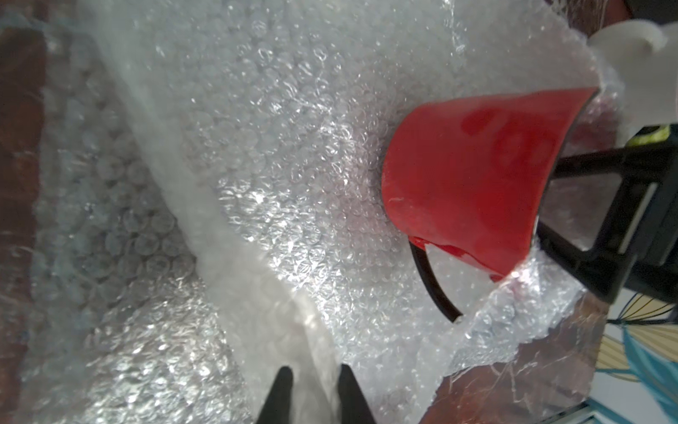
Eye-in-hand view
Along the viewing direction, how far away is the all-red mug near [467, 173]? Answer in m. 0.133 m
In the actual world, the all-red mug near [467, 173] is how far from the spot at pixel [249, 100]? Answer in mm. 104 mm
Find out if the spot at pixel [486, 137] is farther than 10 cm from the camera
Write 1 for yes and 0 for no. 1
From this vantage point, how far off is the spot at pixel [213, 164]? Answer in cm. 12.4 cm
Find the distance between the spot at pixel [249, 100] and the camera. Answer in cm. 13.0 cm
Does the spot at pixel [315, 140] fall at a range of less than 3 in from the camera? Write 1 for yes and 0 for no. 0
